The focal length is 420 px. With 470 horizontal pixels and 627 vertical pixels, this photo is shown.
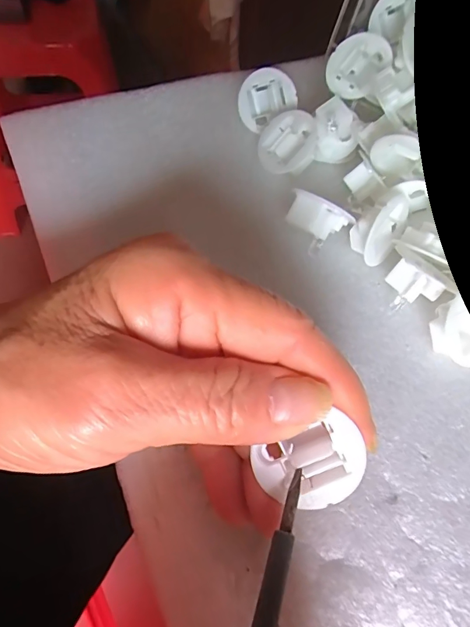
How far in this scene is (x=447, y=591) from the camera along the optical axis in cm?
13.6

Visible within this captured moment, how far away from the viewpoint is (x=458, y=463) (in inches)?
6.16

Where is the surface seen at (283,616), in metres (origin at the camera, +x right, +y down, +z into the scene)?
(0.015, 0.092, 0.129)

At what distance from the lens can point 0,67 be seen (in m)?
0.861

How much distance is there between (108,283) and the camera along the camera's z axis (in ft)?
0.356

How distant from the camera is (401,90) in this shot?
8.14 inches

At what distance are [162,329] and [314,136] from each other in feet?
0.494

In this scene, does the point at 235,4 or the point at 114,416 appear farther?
the point at 235,4

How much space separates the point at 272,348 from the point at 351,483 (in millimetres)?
48

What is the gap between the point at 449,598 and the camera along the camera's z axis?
0.135 meters

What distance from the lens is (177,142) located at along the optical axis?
240mm

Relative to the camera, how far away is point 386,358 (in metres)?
0.178

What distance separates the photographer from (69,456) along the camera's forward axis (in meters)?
0.100

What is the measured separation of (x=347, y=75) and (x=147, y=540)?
0.775 feet

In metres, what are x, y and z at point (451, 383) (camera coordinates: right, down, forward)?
(0.089, 0.029, 0.174)

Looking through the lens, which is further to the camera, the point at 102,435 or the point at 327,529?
the point at 327,529

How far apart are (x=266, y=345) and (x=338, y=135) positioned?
0.160m

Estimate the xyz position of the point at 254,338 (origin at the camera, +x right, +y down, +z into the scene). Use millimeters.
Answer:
(5, 7, 116)

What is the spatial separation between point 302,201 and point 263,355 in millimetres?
99

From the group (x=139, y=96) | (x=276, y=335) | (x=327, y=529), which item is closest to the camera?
(x=276, y=335)

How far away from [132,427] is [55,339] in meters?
0.028

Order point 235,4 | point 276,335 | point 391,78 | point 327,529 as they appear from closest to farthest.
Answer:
1. point 276,335
2. point 327,529
3. point 391,78
4. point 235,4

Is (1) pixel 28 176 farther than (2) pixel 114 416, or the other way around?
(1) pixel 28 176
